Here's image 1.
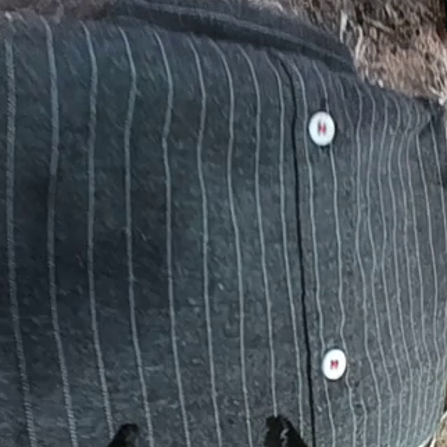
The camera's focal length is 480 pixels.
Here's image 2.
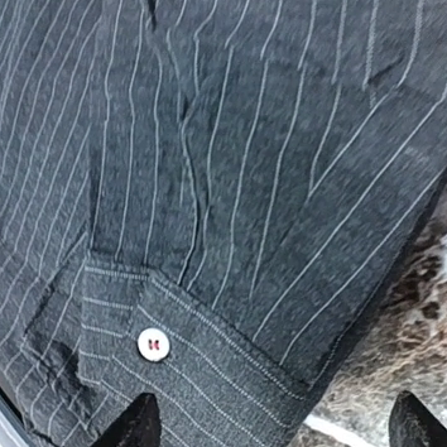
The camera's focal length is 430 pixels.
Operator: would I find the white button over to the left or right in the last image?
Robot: left
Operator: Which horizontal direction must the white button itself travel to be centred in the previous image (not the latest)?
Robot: left
